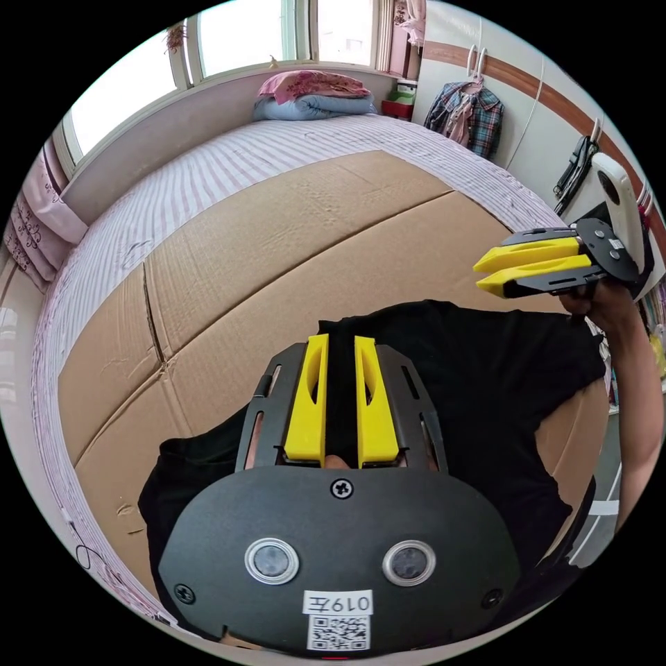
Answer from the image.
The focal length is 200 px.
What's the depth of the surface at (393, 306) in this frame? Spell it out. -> twenty-seven centimetres
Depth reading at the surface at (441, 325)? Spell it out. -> twenty-five centimetres
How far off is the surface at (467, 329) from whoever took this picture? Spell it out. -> twenty-five centimetres
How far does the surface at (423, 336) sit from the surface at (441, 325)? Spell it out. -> three centimetres
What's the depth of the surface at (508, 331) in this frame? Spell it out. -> twenty-six centimetres
